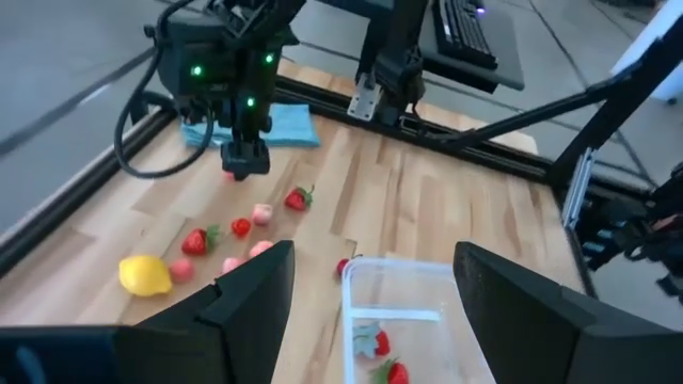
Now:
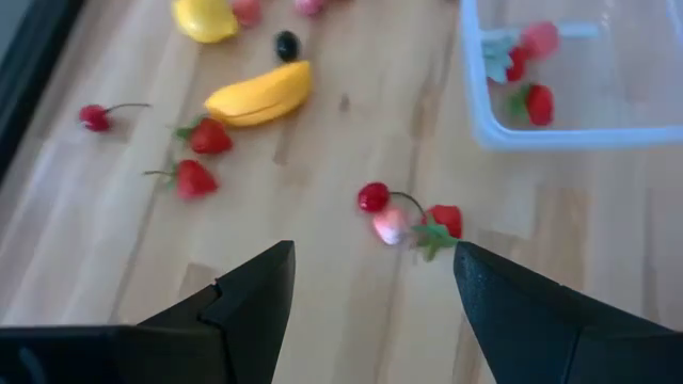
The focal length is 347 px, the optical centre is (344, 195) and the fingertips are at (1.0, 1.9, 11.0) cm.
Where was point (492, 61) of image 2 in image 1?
[364, 339]
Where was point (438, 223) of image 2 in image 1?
out of view
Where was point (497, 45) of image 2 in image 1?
[369, 328]
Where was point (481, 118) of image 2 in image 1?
out of view
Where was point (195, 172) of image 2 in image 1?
out of view
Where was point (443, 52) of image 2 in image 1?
[332, 324]
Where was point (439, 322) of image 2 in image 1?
out of view
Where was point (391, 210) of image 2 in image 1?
out of view
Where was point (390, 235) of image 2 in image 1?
out of view
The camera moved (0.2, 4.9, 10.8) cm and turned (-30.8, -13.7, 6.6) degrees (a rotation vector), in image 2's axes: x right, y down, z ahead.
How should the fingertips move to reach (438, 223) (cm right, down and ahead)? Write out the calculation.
In image 1: out of view, so can't triangulate
Depth: about 25.6 cm
Right of the camera = (x - centre x) * depth / focal length = (438 - 344) * 25.6 / 347 = 6.9 cm
Down from the camera = (y - centre y) * depth / focal length = (223 - 195) * 25.6 / 347 = 2.1 cm
From the fingertips = (right, down, depth) - fingertips = (6.9, 2.1, 25.6) - (1.0, 1.9, 11.0) = (5.9, 0.2, 14.6) cm
Between the fingers? no
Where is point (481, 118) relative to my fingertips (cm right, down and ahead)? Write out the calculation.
In image 1: out of view, so can't triangulate
Depth: about 22.9 cm
Right of the camera = (x - centre x) * depth / focal length = (481 - 344) * 22.9 / 347 = 9.0 cm
Down from the camera = (y - centre y) * depth / focal length = (118 - 195) * 22.9 / 347 = -5.1 cm
From the fingertips = (right, down, depth) - fingertips = (9.0, -5.1, 22.9) - (1.0, 1.9, 11.0) = (8.0, -7.0, 11.9) cm
Between the fingers? no
